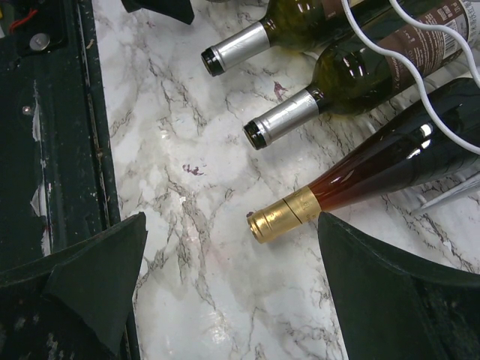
Query: Rejecting the object shown lower in the frame, which of the gold cap at 298,208 or the olive-green wine bottle at 298,25 would be chosen?
[A] the olive-green wine bottle
[B] the gold cap
Result: [A]
Query: Should someone who says the olive-green wine bottle at 298,25 appears right of the gripper in the wrist camera view be corrected?
[A] no
[B] yes
Result: [A]
